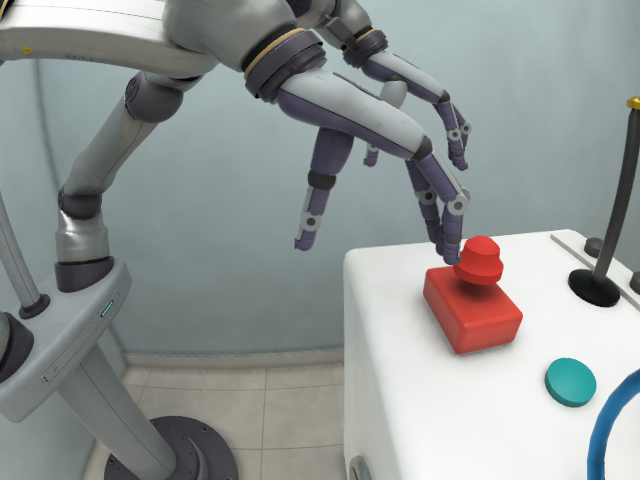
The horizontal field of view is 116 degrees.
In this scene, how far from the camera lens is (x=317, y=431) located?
41.81 inches

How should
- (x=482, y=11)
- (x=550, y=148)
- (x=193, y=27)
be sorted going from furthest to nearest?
(x=550, y=148) → (x=482, y=11) → (x=193, y=27)

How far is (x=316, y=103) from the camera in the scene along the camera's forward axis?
0.189 meters

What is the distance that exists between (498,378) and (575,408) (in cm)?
10.3

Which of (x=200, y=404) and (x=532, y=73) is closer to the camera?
(x=532, y=73)

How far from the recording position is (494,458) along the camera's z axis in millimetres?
209

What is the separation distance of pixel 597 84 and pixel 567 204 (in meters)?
0.584

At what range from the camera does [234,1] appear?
16.0cm

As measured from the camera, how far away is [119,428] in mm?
589

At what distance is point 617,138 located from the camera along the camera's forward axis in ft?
3.273

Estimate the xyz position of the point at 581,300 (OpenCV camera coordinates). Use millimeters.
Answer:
(423, 98, 382)

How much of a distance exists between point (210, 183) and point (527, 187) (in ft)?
3.992

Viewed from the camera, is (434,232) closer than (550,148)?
Yes

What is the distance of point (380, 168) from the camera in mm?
1024

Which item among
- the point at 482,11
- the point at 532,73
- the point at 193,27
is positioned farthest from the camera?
the point at 532,73

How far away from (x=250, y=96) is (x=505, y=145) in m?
0.920

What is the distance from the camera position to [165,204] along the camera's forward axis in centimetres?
102.0

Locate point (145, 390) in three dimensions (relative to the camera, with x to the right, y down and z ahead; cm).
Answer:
(-82.0, 70.7, 121.3)

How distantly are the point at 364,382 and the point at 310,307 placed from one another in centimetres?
84.7

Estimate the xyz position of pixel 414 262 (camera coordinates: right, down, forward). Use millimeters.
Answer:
(164, 39, 530)

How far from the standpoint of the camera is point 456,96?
92.4cm

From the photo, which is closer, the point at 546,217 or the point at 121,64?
the point at 121,64

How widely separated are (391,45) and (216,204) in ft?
2.560
